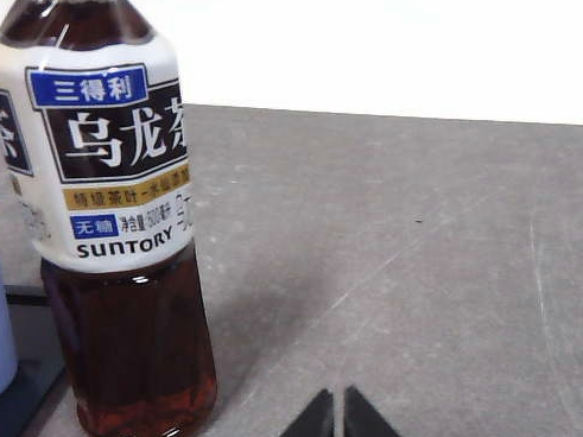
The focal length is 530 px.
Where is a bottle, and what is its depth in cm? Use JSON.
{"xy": [80, 76], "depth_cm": 15.5}
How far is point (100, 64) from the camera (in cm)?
15.7
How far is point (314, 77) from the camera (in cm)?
66.8
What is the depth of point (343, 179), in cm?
51.8
